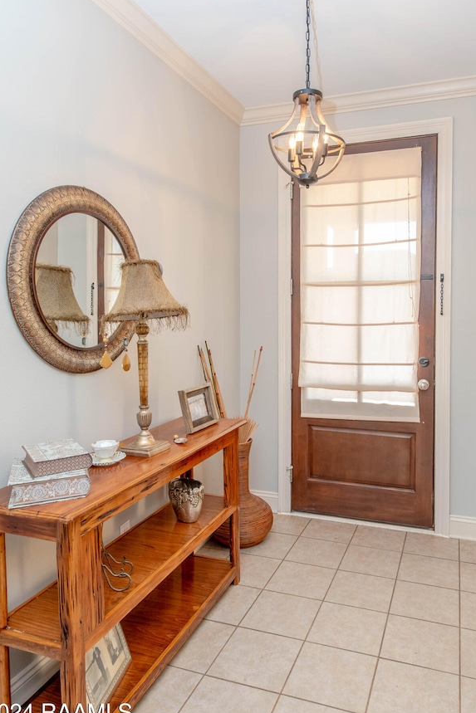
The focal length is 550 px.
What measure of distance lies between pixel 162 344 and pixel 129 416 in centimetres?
47

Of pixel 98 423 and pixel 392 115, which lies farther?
pixel 392 115

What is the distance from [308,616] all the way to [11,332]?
1.77 meters

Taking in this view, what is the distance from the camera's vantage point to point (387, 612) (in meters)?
2.52

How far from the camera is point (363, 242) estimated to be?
343 centimetres

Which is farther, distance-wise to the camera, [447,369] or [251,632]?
[447,369]

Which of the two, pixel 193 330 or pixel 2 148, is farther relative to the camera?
pixel 193 330

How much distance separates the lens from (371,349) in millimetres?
3447

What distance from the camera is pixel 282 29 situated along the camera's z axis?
8.52 feet

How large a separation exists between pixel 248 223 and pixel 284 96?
0.82 metres

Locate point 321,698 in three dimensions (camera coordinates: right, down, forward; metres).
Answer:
(0.29, 1.20, 1.95)

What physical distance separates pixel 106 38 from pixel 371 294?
2028 millimetres

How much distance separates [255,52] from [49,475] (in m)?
2.36

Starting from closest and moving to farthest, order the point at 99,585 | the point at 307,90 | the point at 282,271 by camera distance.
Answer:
1. the point at 99,585
2. the point at 307,90
3. the point at 282,271

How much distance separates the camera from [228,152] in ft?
11.7

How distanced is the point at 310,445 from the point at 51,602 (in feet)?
7.13

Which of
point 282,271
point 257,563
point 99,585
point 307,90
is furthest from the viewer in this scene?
point 282,271

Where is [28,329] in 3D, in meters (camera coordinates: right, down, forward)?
(-0.71, -0.09, 1.86)

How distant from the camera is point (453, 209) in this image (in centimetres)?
327

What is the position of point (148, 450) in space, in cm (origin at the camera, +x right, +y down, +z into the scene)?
(-33, 35, 205)

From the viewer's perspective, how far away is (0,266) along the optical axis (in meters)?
1.76

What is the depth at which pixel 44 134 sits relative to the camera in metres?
1.94

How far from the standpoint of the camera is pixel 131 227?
249cm
